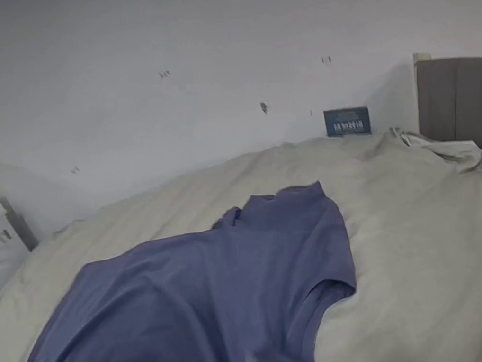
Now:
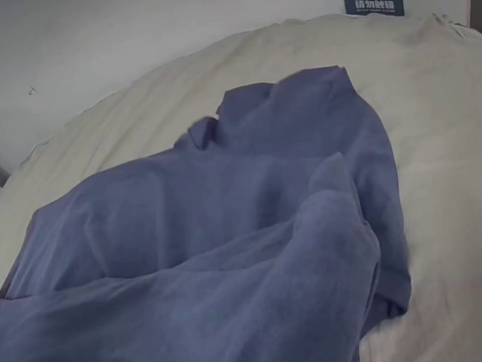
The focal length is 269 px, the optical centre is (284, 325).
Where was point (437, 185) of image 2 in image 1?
[373, 244]
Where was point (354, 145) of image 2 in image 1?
[324, 229]
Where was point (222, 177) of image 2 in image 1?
[245, 248]
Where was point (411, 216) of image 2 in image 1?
[357, 262]
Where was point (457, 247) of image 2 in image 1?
[385, 273]
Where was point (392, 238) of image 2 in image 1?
[345, 271]
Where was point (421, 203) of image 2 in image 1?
[363, 254]
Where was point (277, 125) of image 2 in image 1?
[278, 219]
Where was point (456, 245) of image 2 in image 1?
[385, 271]
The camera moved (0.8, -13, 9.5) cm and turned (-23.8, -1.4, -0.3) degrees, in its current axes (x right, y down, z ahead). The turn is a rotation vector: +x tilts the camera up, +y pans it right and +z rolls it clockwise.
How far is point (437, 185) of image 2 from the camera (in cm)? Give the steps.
Same point in image 1: (373, 244)
Lens distortion: too large to triangulate
Estimated depth ≈ 17.9 cm
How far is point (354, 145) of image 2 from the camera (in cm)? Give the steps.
Same point in image 1: (324, 229)
Lens distortion: too large to triangulate
Estimated depth ≈ 19.5 cm
